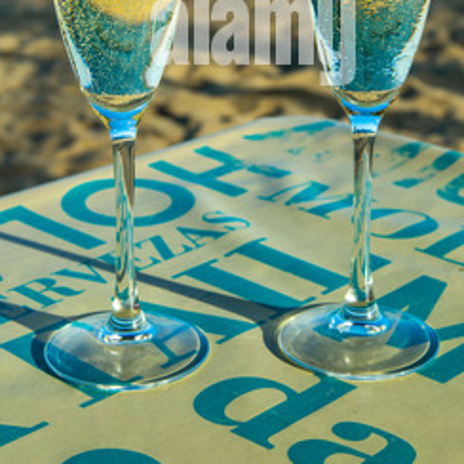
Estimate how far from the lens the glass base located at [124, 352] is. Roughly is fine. About 573 millimeters.
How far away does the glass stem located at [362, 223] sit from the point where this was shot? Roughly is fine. About 589 millimeters.
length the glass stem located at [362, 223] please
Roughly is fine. About 83 millimeters.
